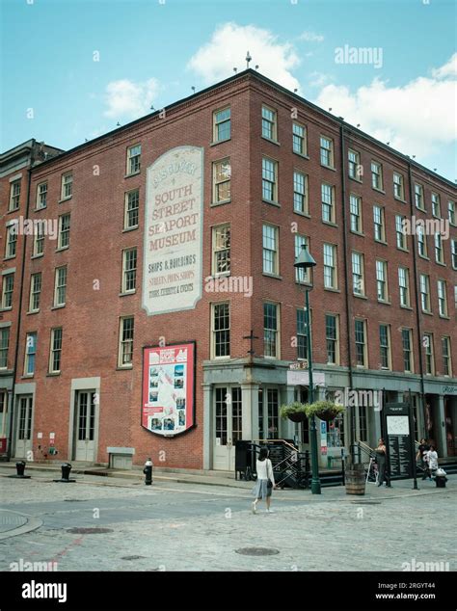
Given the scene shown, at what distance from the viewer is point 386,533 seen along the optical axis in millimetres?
11891

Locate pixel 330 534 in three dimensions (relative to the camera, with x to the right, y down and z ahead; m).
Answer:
(1.93, 4.35, 11.69)

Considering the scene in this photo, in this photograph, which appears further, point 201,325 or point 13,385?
point 13,385

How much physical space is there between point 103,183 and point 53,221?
4777 mm

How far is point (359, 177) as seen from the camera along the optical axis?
1315 inches

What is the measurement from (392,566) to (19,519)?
825cm

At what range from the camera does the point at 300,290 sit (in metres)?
27.6

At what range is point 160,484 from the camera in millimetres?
23031

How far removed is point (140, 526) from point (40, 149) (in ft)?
105

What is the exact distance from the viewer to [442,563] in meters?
8.76

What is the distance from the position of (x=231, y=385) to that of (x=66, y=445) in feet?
37.5

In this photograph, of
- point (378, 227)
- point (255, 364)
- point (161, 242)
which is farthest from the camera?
point (378, 227)

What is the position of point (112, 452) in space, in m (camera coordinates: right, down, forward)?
(-5.48, 6.93, 29.02)

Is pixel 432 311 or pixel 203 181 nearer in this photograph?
pixel 203 181

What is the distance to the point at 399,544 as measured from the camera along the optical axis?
10.6 metres

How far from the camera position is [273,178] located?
27656 mm

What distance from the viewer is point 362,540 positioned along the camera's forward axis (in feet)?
36.1

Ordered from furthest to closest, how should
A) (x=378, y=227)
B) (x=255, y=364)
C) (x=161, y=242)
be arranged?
1. (x=378, y=227)
2. (x=161, y=242)
3. (x=255, y=364)

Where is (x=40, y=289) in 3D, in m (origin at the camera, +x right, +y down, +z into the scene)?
(-11.04, -0.93, 36.03)

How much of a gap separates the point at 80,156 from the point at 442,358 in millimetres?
24573

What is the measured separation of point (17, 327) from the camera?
36.2 m

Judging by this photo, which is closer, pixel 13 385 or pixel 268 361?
pixel 268 361

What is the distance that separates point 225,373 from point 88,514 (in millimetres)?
10866
